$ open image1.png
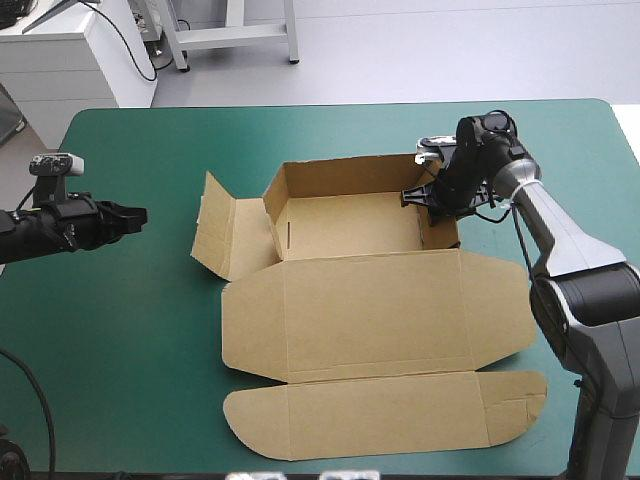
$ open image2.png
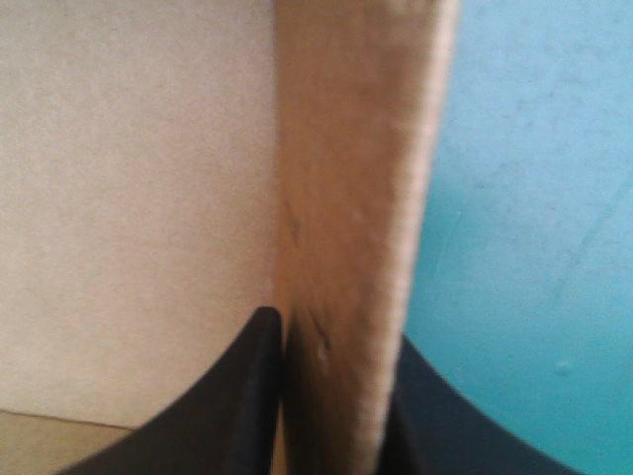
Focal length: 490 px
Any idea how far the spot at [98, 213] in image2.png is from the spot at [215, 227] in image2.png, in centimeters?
Approx. 4.1 cm.
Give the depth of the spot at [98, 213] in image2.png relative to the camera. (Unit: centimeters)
Approx. 17.0 cm.
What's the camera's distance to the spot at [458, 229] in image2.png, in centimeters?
Approx. 16.1 cm.
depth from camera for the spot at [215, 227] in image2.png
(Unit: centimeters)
Approx. 16.8 cm.
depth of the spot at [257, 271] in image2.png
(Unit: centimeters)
Approx. 17.0 cm.
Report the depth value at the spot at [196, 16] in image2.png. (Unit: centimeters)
Approx. 15.1 cm.
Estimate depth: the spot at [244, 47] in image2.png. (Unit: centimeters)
Approx. 15.2 cm.
